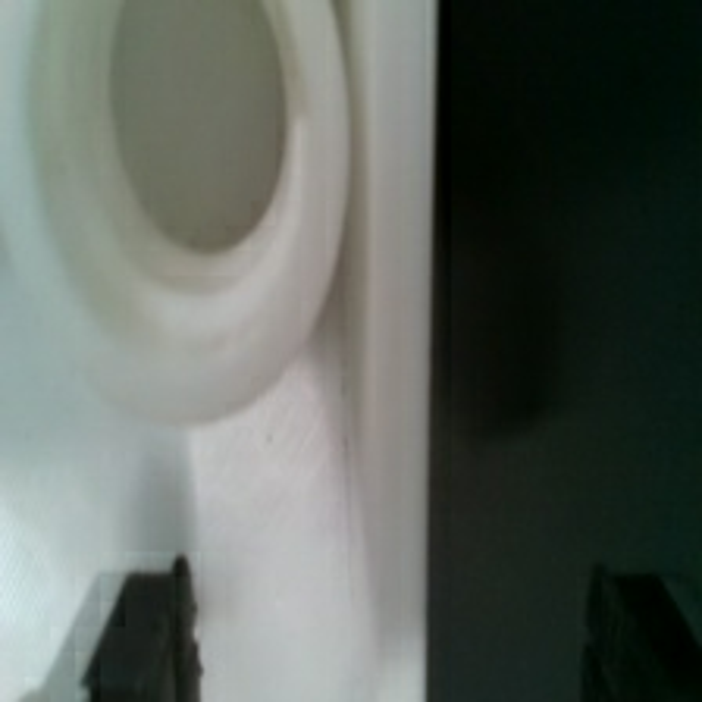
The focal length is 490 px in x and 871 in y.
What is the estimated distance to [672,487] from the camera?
117 mm

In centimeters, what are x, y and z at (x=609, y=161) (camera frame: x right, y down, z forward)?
(4.9, -2.0, 9.6)

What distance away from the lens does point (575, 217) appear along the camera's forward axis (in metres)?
0.097

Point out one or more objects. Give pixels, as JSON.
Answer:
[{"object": "round socket", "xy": [205, 189]}]

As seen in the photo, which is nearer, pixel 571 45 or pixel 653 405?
pixel 571 45

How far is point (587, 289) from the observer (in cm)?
10.1

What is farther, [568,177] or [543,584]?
[543,584]

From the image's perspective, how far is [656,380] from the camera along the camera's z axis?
109 mm

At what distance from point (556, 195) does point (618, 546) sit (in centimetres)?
5.4

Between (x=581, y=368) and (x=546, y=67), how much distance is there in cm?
3.7

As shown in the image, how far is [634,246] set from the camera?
3.98 inches

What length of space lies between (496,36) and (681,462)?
0.074m

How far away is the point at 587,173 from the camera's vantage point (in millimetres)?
96

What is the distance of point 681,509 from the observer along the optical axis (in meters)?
0.119

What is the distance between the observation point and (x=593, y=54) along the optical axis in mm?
91

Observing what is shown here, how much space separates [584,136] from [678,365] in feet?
0.132

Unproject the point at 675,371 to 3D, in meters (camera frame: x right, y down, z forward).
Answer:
(0.071, 0.003, 0.110)
